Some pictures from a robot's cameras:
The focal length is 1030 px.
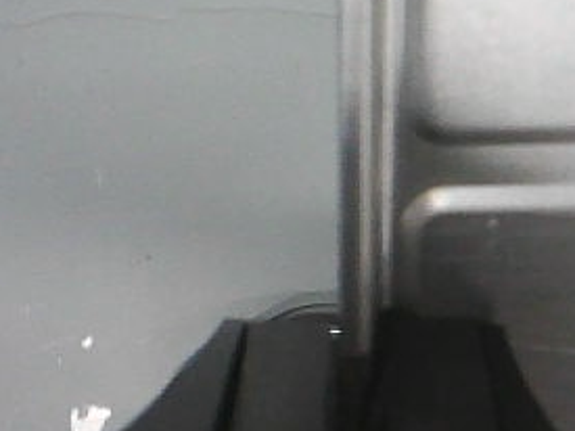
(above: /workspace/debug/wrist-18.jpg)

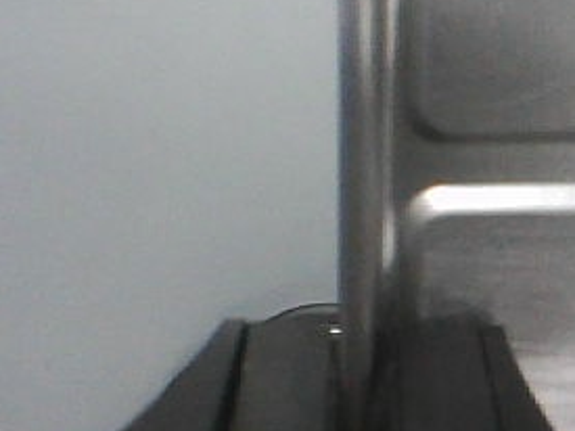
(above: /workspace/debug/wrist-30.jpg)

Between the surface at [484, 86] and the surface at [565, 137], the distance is 0.012 m.
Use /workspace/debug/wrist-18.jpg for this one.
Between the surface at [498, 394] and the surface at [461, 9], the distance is 0.042 m.
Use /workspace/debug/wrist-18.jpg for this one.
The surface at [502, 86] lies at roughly 0.113 m from the camera.
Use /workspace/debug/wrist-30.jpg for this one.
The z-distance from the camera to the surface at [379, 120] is 0.111 m.
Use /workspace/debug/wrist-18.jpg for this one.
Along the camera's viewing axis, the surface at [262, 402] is 0.098 m out.
